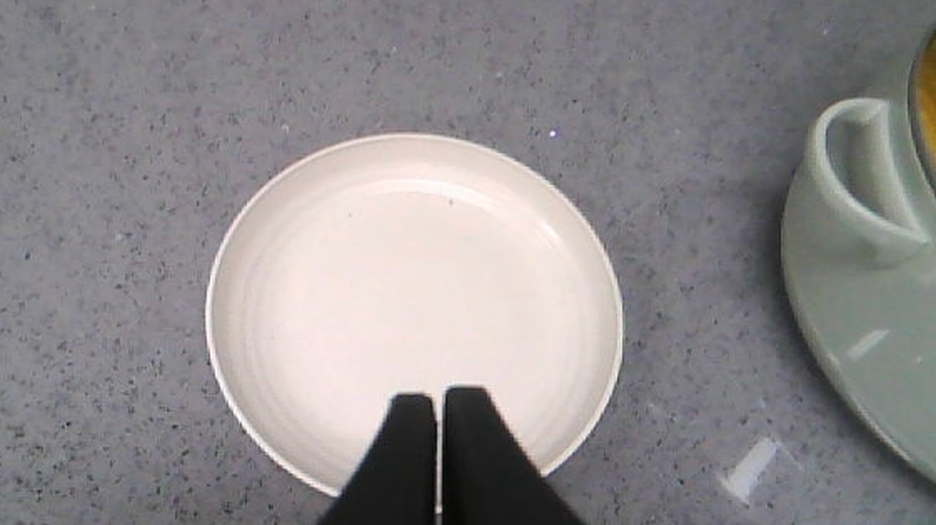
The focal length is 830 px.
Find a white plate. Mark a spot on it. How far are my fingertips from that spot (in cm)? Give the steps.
Where the fingertips would meet: at (437, 446), depth ≈ 12.0 cm
White plate: at (406, 264), depth ≈ 42.0 cm
Ahead = object depth - fingertip depth = 42.0 - 12.0 = 30.0 cm
Right of the fingertips ≈ -1.5 cm
Down from the fingertips ≈ -1.7 cm
Total distance = √(ahead² + right² + down²) = √(30.0² + (-1.5)² + (-1.7)²) = 30.1 cm
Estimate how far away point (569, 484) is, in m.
0.379
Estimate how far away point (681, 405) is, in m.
0.404
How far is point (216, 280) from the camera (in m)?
0.383
